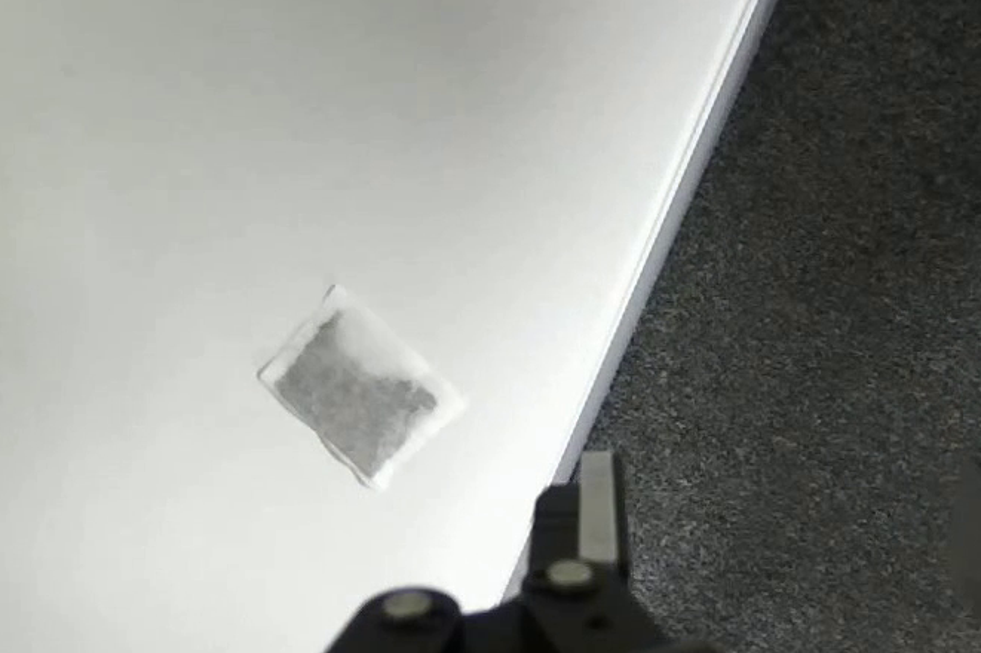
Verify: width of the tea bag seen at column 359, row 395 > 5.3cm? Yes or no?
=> yes
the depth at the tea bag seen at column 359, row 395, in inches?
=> 19.5in
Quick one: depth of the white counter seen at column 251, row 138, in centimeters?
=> 46.8cm
